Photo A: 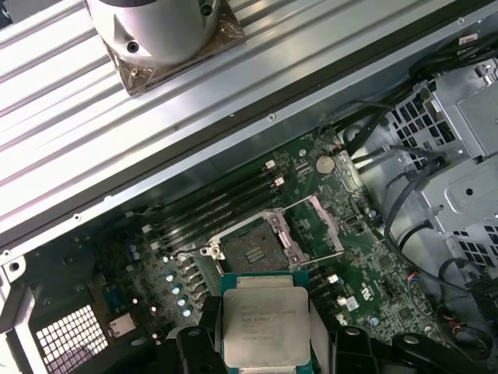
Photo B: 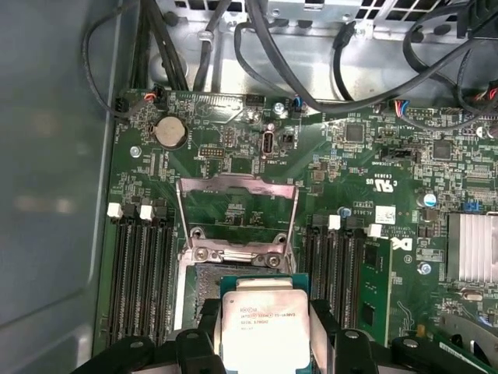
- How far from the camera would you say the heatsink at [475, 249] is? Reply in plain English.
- Depth: 189 millimetres.
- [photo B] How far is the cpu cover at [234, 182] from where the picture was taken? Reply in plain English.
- Looks like 203 millimetres.
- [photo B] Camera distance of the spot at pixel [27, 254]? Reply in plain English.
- It's 141 millimetres away.
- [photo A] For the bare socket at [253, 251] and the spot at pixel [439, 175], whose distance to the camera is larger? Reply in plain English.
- The bare socket at [253, 251].
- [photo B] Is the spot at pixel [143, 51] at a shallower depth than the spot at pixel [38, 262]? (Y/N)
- N
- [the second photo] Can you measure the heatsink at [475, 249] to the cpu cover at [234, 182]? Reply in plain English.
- Somewhere around 156 millimetres.
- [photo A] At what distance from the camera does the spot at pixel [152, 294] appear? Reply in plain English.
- Roughly 334 millimetres.
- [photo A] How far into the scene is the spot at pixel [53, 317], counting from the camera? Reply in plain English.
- It's roughly 250 millimetres from the lens.
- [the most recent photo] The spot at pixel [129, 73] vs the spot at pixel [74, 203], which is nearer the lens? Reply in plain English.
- The spot at pixel [74, 203] is closer.
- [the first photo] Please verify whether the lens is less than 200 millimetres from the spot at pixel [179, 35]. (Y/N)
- N
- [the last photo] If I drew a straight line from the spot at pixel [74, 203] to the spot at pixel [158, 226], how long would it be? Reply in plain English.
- They're about 51 millimetres apart.
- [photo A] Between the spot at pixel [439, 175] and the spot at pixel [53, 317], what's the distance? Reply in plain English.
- About 339 millimetres.
